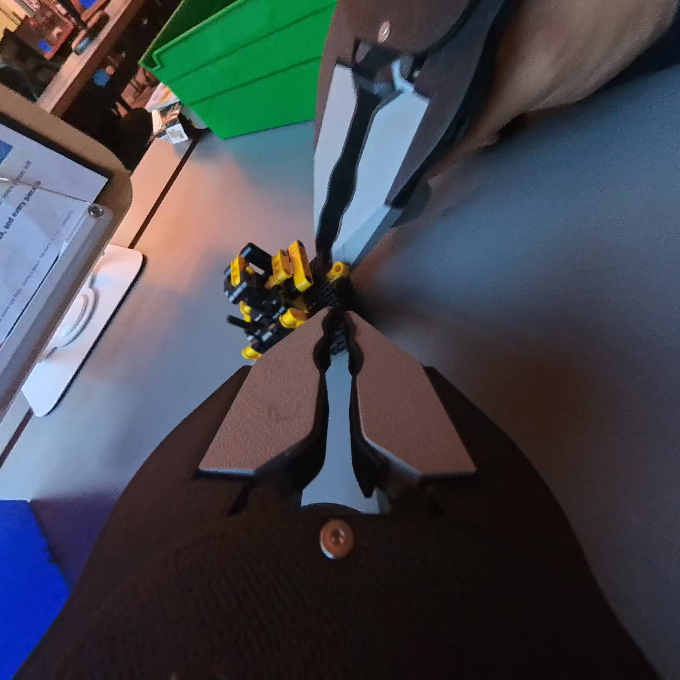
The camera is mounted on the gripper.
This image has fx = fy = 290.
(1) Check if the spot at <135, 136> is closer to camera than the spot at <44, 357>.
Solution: Nope.
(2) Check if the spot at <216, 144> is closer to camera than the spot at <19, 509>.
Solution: Nope.
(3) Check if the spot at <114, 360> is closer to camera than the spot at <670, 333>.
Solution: Nope.
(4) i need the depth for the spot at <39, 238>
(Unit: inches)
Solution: 10 inches.
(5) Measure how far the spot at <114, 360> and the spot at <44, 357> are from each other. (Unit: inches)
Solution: 6 inches.
